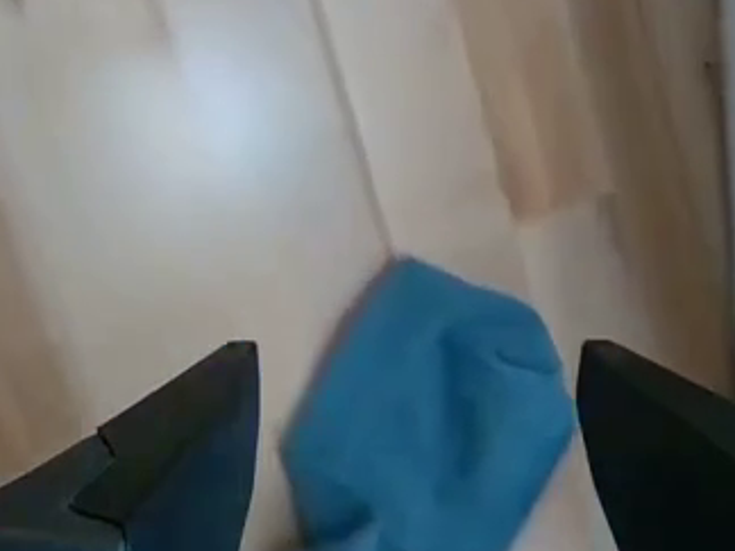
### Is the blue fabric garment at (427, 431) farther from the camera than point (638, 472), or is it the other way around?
The blue fabric garment at (427, 431).

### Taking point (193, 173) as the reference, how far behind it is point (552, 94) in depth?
5.0 centimetres.

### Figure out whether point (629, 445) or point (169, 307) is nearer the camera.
Point (629, 445).

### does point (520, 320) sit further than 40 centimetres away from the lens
No.

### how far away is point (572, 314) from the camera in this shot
24.5 centimetres.

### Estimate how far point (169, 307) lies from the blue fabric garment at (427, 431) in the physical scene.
8.1 centimetres.

